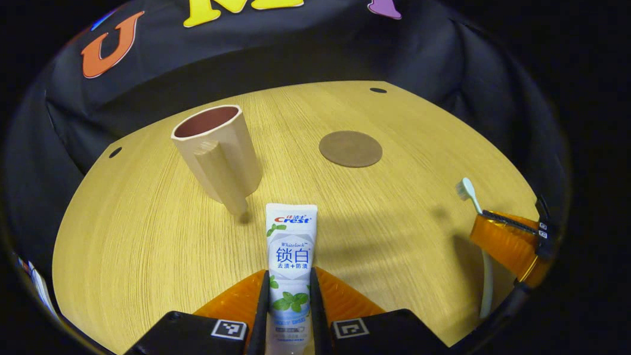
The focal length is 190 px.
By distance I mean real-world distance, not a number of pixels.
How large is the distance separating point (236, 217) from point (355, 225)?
124 mm

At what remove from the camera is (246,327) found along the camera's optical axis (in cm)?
5.3

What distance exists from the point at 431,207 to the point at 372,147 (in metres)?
0.130

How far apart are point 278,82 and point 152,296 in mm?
660

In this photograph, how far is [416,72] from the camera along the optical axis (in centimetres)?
58.1

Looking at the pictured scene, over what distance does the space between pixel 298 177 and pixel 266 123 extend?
175mm

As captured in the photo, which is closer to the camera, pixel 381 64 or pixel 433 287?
pixel 433 287

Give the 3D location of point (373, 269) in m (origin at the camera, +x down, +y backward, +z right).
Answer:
(0.089, -0.143, 0.054)

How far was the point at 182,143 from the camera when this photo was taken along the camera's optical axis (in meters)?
0.138

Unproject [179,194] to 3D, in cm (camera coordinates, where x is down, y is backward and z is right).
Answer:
(2.2, -20.8, -18.2)

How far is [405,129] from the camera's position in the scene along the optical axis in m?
0.321

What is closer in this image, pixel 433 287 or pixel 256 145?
pixel 433 287

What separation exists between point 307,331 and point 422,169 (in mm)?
253

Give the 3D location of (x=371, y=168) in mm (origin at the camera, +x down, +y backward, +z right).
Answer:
(-14, -239, 73)

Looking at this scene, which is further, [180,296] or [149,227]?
[149,227]

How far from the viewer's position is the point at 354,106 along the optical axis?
0.392 meters

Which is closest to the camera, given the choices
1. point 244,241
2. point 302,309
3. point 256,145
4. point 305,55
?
point 302,309

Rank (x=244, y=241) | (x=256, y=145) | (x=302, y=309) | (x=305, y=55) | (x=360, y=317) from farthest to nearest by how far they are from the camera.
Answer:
(x=305, y=55), (x=256, y=145), (x=244, y=241), (x=302, y=309), (x=360, y=317)

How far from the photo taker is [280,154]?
0.854 ft

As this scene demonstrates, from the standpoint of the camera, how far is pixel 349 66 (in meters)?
0.548

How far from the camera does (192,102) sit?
471 millimetres

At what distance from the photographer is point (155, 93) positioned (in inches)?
15.27

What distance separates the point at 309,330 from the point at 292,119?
35.3 centimetres
